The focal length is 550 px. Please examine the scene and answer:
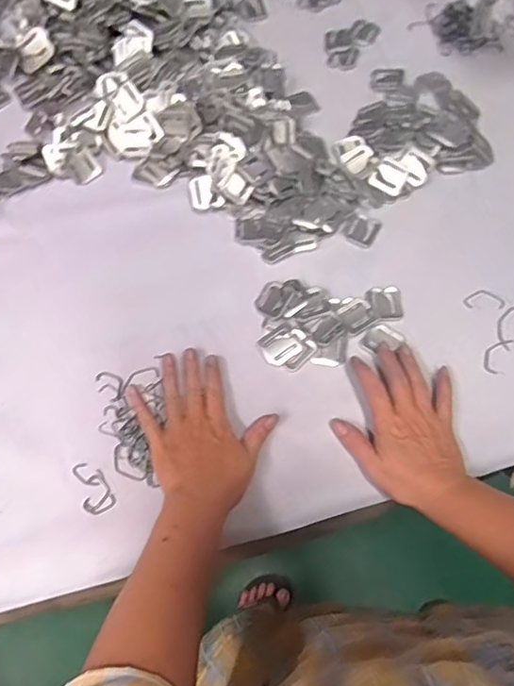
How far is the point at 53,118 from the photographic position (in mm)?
652

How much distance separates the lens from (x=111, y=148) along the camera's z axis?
2.169 ft

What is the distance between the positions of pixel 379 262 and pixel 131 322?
10.90 inches

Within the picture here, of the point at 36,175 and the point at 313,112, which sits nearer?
the point at 36,175

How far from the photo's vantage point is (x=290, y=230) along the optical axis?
2.049 ft

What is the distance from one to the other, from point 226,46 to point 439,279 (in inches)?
15.15

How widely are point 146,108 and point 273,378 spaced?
1.152ft

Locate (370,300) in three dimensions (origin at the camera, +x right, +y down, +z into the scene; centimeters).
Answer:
(11.8, -4.2, 60.3)

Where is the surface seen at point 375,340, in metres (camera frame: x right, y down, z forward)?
(0.120, -0.001, 0.580)

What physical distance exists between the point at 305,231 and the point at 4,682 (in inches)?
43.77

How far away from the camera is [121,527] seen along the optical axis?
48.6cm

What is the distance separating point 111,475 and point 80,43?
51.0cm

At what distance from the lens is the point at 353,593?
1154 mm

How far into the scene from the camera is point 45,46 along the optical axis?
0.677m

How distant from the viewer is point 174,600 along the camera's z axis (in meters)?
0.357

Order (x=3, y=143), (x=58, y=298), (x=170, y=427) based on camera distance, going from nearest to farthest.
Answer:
(x=170, y=427) < (x=58, y=298) < (x=3, y=143)

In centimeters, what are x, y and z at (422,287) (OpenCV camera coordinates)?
(17.4, -5.6, 61.4)

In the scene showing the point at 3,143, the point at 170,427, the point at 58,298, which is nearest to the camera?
the point at 170,427

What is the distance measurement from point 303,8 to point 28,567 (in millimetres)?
767

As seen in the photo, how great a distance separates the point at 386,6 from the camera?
2.609ft

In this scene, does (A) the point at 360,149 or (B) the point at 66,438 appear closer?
(B) the point at 66,438

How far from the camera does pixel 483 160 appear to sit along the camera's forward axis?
689 millimetres
